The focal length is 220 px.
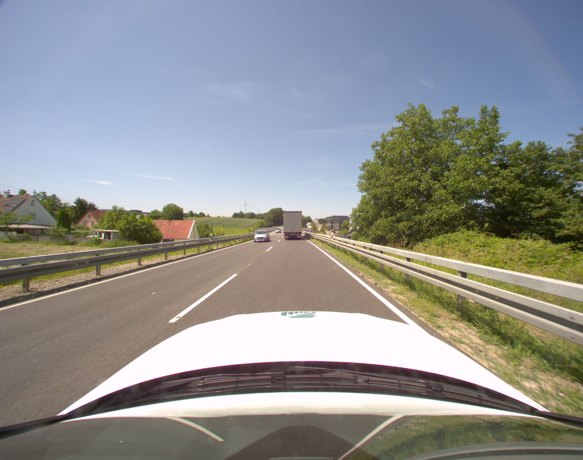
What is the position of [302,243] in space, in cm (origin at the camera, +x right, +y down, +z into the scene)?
(70, 158, 2319)

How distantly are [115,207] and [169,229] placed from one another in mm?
28491

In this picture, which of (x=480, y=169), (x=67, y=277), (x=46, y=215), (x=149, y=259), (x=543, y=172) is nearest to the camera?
(x=67, y=277)

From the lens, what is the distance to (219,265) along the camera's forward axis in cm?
938

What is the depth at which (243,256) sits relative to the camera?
12519 mm

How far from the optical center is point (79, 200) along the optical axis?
240 ft

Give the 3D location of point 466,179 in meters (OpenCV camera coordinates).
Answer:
(11.09, -3.19, 14.17)

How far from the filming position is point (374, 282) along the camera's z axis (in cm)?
615

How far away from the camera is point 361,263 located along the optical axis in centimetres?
987

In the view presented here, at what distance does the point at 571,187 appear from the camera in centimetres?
1347

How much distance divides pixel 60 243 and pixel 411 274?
130 feet

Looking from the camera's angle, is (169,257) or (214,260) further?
(169,257)

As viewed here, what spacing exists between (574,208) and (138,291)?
1842 centimetres

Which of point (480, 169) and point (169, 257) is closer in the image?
point (169, 257)

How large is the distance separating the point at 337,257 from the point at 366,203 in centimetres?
1221

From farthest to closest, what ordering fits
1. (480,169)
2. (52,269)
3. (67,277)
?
(480,169), (67,277), (52,269)

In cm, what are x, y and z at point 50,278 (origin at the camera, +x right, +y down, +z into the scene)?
(-818, 163, 728)

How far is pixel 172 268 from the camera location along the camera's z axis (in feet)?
29.9

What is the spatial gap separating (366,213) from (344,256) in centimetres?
881

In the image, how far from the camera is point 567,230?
10.0m

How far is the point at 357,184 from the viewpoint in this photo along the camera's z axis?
80.1ft

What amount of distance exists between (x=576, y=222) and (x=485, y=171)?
5225 mm

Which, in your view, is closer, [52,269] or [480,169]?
[52,269]
